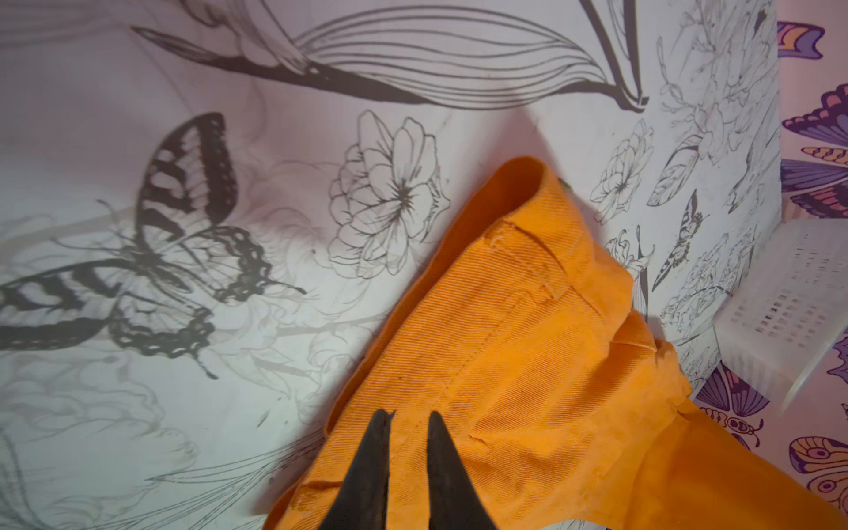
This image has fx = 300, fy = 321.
Query: Horizontal alignment with the ribbed orange waistband cloth near (528,344) requires moving which way, left or right?
Result: Right.
Query: Along the approach axis only, how far from the fingertips to the ribbed orange waistband cloth near (528,344)?
Result: Roughly 70 mm.
